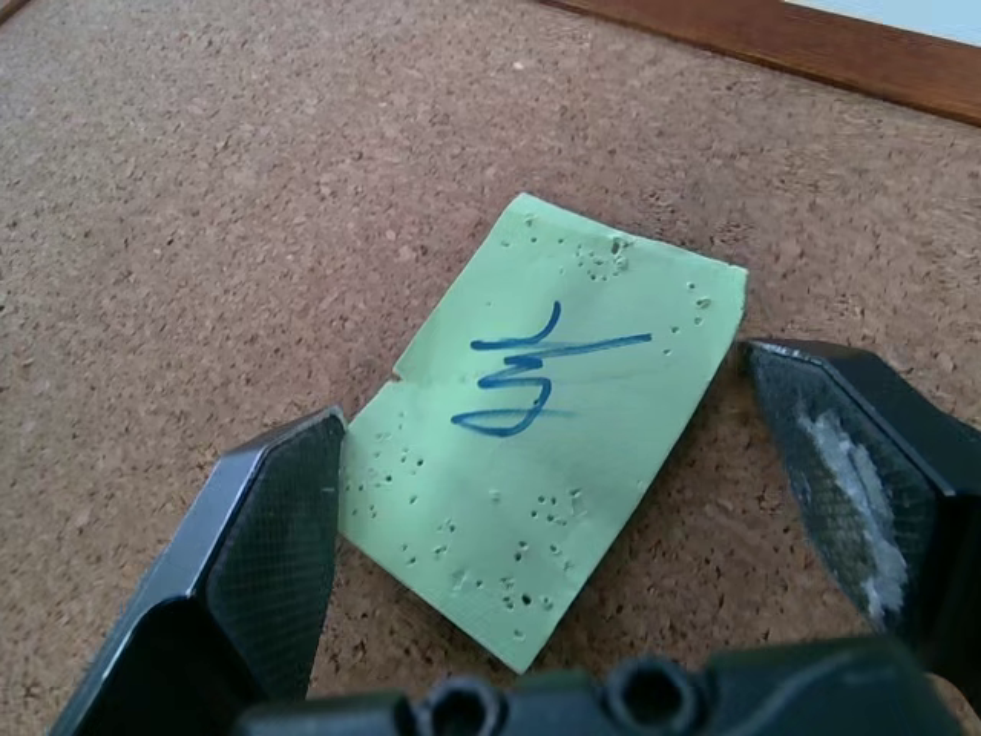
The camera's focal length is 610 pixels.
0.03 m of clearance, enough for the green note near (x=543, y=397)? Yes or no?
no

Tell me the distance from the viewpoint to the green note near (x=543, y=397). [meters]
0.109 m

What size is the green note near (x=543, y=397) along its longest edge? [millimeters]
77 mm

